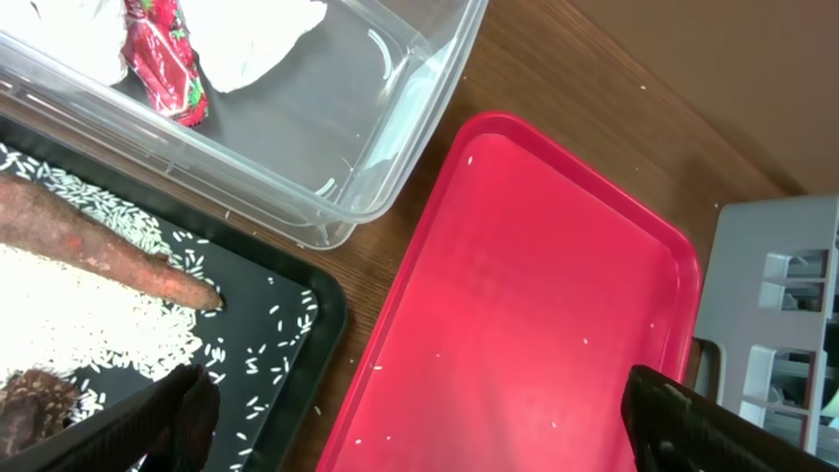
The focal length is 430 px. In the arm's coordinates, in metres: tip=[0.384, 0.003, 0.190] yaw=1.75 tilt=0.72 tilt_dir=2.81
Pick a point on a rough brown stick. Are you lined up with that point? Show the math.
Rough brown stick: pixel (45, 227)
Where the gripper would land if it went straight down: (297, 332)
Error right in the image ~ -0.127 m
Error up in the image ~ 0.053 m
Image right, in the arm's axes = (cos(yaw), sin(yaw)) = (cos(1.75), sin(1.75)) = (-0.178, 0.984)
Image up, in the arm's axes = (-sin(yaw), cos(yaw)) = (-0.984, -0.178)
Move = error right * image right + error up * image up = -0.127 * (-0.178, 0.984) + 0.053 * (-0.984, -0.178) = (-0.030, -0.134) m
Target = tip + move = (0.384, 0.003) + (-0.030, -0.134) = (0.354, -0.131) m
Distance to move = sqrt((-0.030)**2 + (-0.134)**2) = 0.137 m
Lined up (within 0.02 m)? 0.137 >= 0.02, so no
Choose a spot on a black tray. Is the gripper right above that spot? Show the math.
Black tray: pixel (290, 407)
Where the gripper would land if it went straight down: (297, 332)
Error right in the image ~ -0.002 m
Error up in the image ~ -0.045 m
Image right, in the arm's axes = (cos(yaw), sin(yaw)) = (cos(1.75), sin(1.75)) = (-0.178, 0.984)
Image up, in the arm's axes = (-sin(yaw), cos(yaw)) = (-0.984, -0.178)
Move = error right * image right + error up * image up = -0.002 * (-0.178, 0.984) + (-0.045) * (-0.984, -0.178) = (0.045, 0.006) m
Target = tip + move = (0.384, 0.003) + (0.045, 0.006) = (0.429, 0.009) m
Distance to move = sqrt(0.045**2 + 0.006**2) = 0.045 m
Lined up (within 0.02 m)? 0.045 >= 0.02, so no
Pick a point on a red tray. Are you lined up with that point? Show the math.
Red tray: pixel (543, 299)
Where the gripper would land if it went straight down: (297, 332)
Error right in the image ~ 0.198 m
Error up in the image ~ 0.024 m
Image right, in the arm's axes = (cos(yaw), sin(yaw)) = (cos(1.75), sin(1.75)) = (-0.178, 0.984)
Image up, in the arm's axes = (-sin(yaw), cos(yaw)) = (-0.984, -0.178)
Move = error right * image right + error up * image up = 0.198 * (-0.178, 0.984) + 0.024 * (-0.984, -0.178) = (-0.059, 0.191) m
Target = tip + move = (0.384, 0.003) + (-0.059, 0.191) = (0.325, 0.194) m
Distance to move = sqrt((-0.059)**2 + 0.191**2) = 0.200 m
Lined up (within 0.02 m)? 0.200 >= 0.02, so no
